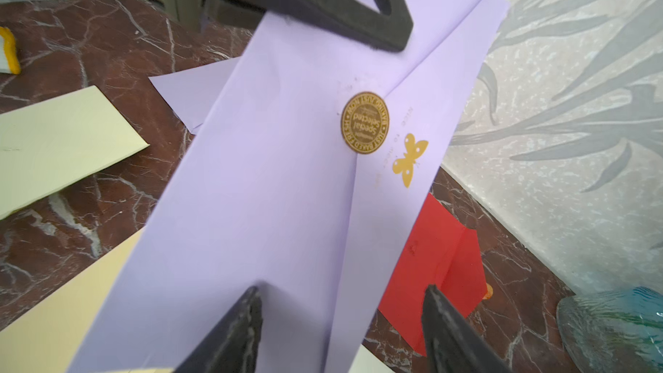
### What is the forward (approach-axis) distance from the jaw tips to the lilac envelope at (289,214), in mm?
about 11 mm

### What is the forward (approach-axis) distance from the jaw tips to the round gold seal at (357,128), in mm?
about 40 mm

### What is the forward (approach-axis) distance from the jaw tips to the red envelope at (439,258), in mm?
about 219 mm

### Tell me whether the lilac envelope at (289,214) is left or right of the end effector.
left

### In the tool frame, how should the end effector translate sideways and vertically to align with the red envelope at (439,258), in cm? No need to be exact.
right 15 cm, down 22 cm

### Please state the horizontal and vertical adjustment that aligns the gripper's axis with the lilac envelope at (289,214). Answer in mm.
left 20 mm, up 28 mm

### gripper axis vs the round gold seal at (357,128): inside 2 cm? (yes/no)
no

